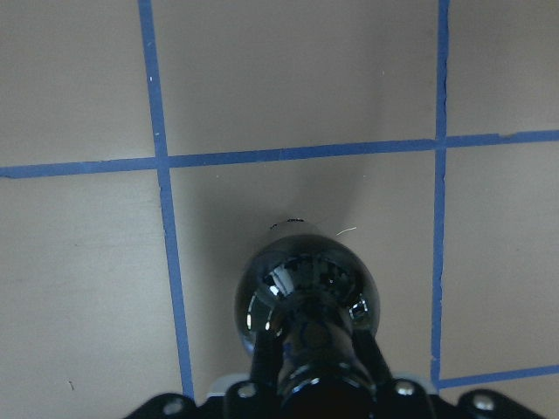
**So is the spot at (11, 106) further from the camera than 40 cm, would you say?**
no

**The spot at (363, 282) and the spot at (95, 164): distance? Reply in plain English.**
It's about 24.8 cm.

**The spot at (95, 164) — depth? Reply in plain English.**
Roughly 33.2 cm.

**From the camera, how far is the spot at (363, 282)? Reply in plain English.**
Somewhere near 19.3 cm.

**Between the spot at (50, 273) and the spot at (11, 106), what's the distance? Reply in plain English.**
I'd say 14.0 cm.

